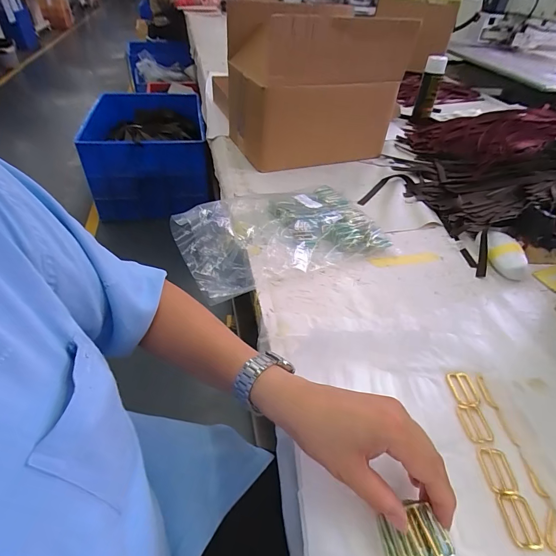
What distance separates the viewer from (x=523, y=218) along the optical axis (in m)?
0.650

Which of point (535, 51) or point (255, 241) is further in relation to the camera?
point (535, 51)

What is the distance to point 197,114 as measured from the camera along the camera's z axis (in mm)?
2206

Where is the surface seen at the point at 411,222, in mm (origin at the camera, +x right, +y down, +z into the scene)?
(286, -119, 744)

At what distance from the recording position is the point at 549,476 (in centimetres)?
36.9

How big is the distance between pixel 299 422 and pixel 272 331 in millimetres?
199

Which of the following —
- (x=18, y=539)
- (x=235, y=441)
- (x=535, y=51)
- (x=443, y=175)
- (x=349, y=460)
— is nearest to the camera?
(x=18, y=539)

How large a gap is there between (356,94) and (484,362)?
2.187ft

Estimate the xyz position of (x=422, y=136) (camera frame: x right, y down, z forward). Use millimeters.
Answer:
(449, -440, 1082)

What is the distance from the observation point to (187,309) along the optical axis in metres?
0.415

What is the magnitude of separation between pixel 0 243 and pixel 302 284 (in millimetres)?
422

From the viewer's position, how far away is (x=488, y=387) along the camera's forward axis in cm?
44.7

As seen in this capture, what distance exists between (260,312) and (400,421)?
28.6cm

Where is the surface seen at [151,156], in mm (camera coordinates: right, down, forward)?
(-692, -663, 1896)

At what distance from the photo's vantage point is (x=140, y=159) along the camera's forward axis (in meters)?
1.880

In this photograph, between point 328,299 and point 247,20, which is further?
point 247,20

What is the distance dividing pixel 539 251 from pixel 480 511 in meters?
0.495

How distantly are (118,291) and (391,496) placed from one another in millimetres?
309

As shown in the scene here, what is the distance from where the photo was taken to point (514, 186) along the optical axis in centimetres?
77.4

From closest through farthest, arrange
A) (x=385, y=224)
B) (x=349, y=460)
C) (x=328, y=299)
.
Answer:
(x=349, y=460)
(x=328, y=299)
(x=385, y=224)

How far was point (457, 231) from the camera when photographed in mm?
712

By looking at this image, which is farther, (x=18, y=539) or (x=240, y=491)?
(x=240, y=491)

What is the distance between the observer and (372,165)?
95.0cm
